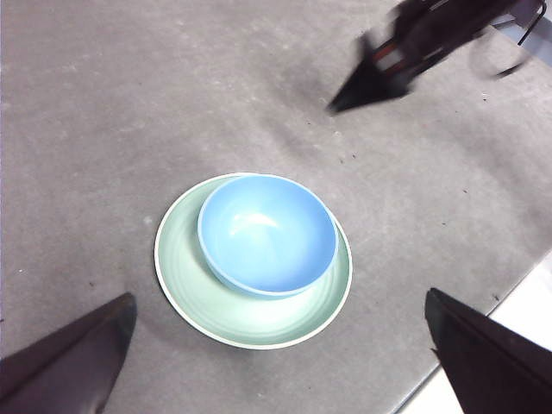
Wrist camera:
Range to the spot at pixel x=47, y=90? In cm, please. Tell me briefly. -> Looks like 49.2 cm.
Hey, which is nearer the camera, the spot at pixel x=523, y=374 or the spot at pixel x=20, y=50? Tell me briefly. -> The spot at pixel x=523, y=374.
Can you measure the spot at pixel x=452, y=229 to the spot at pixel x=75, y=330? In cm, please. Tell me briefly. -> Roughly 49.1 cm in a straight line.
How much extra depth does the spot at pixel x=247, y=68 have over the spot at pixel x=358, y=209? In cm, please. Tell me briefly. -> 12.2 cm farther.
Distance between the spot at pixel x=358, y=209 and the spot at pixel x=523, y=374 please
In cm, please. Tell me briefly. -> They're about 41.6 cm apart.
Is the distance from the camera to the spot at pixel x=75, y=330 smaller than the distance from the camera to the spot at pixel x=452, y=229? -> yes
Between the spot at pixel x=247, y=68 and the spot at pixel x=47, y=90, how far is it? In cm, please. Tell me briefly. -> Roughly 27.7 cm.
